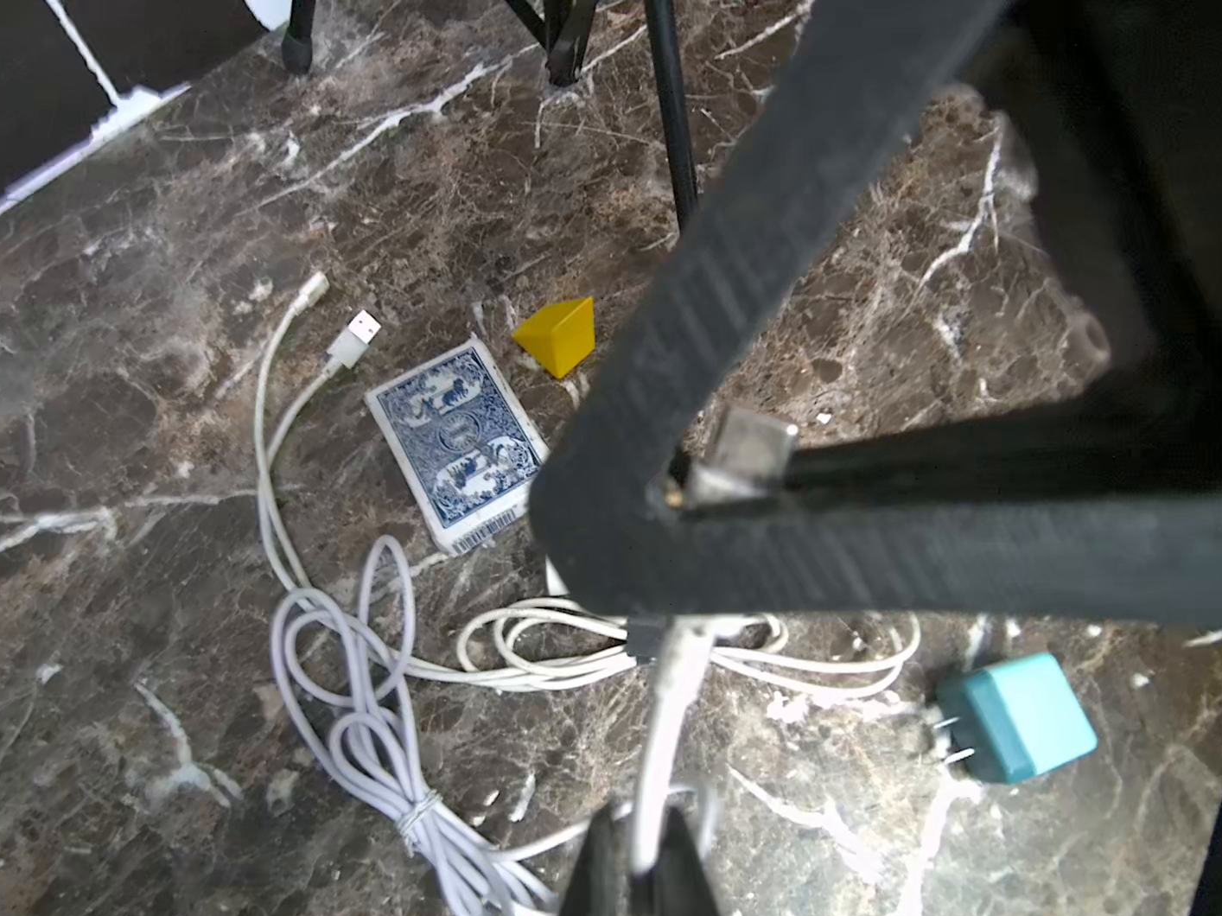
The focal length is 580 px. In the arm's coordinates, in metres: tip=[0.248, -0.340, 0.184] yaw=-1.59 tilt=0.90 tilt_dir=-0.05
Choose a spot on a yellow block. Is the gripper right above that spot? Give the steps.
Yellow block: pixel (558, 333)
Going straight down, the gripper lands at: (628, 831)
Gap right in the image: about -0.030 m
Gap up in the image: about 0.202 m
Image right, in the arm's axes = (cos(yaw), sin(yaw)) = (cos(-1.59), sin(-1.59)) = (-0.019, -1.000)
Image up, in the arm's axes = (-sin(yaw), cos(yaw)) = (1.000, -0.019)
Move = gap right * image right + gap up * image up = -0.030 * (-0.019, -1.000) + 0.202 * (1.000, -0.019) = (0.203, 0.026) m
New position = tip + move = (0.248, -0.340) + (0.203, 0.026) = (0.451, -0.314) m
Length of the move = sqrt(0.203^2 + 0.026^2) = 0.205 m
Lined up (within 0.02 m)? 0.205 >= 0.02, so no
